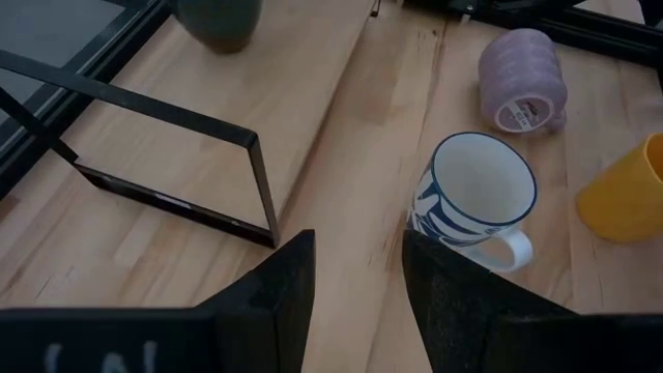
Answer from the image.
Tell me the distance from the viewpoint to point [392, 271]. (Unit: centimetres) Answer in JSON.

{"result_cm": 33.0}

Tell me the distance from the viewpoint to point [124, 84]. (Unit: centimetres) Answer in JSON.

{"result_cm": 41.4}

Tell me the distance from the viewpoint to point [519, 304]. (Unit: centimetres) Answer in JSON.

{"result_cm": 6.1}

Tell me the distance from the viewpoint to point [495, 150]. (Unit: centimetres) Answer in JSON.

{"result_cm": 27.7}

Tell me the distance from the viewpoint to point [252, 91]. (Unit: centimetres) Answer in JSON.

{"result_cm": 36.5}

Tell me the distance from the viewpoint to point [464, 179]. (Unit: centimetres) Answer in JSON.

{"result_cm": 26.1}

